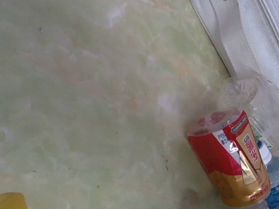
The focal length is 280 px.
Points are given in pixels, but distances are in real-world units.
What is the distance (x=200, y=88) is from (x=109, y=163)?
15.8 cm

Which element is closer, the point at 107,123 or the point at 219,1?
the point at 107,123

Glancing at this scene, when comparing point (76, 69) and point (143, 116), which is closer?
point (76, 69)

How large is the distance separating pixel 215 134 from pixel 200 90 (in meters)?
0.085

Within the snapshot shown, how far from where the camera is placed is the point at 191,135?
0.282 metres

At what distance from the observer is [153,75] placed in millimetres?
285

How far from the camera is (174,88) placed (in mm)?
303

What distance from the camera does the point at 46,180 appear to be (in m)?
0.196

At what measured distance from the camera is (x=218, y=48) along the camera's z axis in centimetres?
36.4

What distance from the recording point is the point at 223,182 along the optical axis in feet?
0.907

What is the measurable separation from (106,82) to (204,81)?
14.7cm

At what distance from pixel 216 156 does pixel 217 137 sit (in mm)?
22

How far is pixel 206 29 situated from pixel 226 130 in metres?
0.163

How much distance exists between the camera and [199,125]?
0.292m

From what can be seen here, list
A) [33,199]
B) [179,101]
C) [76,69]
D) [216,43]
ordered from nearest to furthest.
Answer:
[33,199] < [76,69] < [179,101] < [216,43]

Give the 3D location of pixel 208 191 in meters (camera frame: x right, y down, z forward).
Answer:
(0.077, 0.097, 0.303)

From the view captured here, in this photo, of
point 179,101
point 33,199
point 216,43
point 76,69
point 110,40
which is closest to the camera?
point 33,199

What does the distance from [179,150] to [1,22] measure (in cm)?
19.4

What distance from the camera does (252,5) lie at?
12.12 inches

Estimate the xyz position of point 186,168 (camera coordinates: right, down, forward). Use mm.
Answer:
(50, 68, 288)

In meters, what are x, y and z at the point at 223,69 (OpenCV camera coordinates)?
(0.116, -0.049, 0.376)

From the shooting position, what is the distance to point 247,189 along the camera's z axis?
268 millimetres

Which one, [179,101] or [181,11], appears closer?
[179,101]
